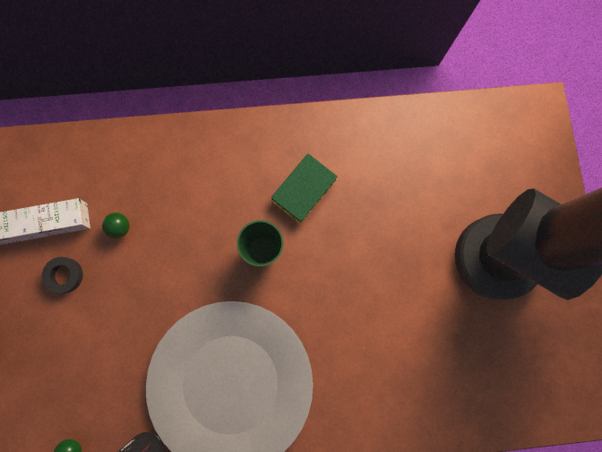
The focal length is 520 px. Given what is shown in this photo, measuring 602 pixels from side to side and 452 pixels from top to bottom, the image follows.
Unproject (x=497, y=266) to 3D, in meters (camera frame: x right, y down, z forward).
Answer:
(0.298, 0.062, 0.786)

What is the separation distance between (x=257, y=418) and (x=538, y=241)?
0.49m

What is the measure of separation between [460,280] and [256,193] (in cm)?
37.3

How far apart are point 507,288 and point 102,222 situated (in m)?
0.66

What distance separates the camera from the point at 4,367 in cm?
81.0

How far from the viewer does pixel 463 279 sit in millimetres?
857

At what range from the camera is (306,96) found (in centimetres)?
155.8

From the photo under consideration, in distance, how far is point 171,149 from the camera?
0.88m

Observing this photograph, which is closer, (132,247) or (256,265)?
(256,265)

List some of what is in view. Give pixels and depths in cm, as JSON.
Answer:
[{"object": "cup", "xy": [260, 243], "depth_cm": 85.9}, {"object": "ball", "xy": [116, 225], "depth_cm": 81.6}, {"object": "sponge", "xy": [304, 188], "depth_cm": 85.4}]

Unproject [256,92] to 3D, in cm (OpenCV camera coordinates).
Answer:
(-13.4, -40.1, 155.3)

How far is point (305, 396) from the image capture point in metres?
0.81

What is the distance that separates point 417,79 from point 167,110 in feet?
2.49

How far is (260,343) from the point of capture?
830mm

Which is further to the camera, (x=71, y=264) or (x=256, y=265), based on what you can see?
(x=71, y=264)

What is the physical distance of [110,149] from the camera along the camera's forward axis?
88.0cm

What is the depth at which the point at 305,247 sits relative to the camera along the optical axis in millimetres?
865
